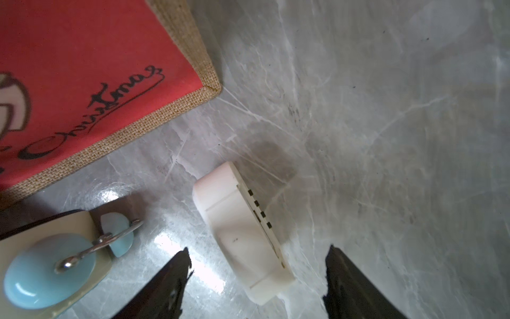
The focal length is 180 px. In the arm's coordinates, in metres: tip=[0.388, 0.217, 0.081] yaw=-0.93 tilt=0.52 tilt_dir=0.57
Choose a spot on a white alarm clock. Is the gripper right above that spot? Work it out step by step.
White alarm clock: at (239, 231)
Going straight down, the gripper lands at: (253, 247)
Gap right in the picture ≈ -0.009 m
Gap up in the picture ≈ 0.009 m
Picture right, in the arm's axes = (cos(yaw), sin(yaw)) = (cos(-0.93), sin(-0.93)) = (0.598, -0.802)
Picture up, in the arm's axes = (-sin(yaw), cos(yaw)) = (0.802, 0.598)
Move = gap right * picture right + gap up * picture up = -0.009 * (0.598, -0.802) + 0.009 * (0.802, 0.598) = (0.002, 0.013) m
New position = tip + move = (0.388, 0.217) + (0.002, 0.013) = (0.390, 0.230) m
Length of the move = sqrt(0.002^2 + 0.013^2) = 0.013 m
Lined up (within 0.02 m)? 0.013 < 0.02, so yes
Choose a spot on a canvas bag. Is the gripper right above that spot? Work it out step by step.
Canvas bag: at (96, 69)
Going straight down, the gripper lands at: (253, 247)
Gap right in the picture ≈ -0.081 m
Gap up in the picture ≈ 0.092 m
Picture right, in the arm's axes = (cos(yaw), sin(yaw)) = (cos(-0.93), sin(-0.93)) = (0.598, -0.802)
Picture up, in the arm's axes = (-sin(yaw), cos(yaw)) = (0.802, 0.598)
Move = gap right * picture right + gap up * picture up = -0.081 * (0.598, -0.802) + 0.092 * (0.802, 0.598) = (0.025, 0.120) m
New position = tip + move = (0.388, 0.217) + (0.025, 0.120) = (0.413, 0.337) m
Length of the move = sqrt(0.025^2 + 0.120^2) = 0.123 m
Lined up (within 0.02 m)? 0.123 >= 0.02, so no
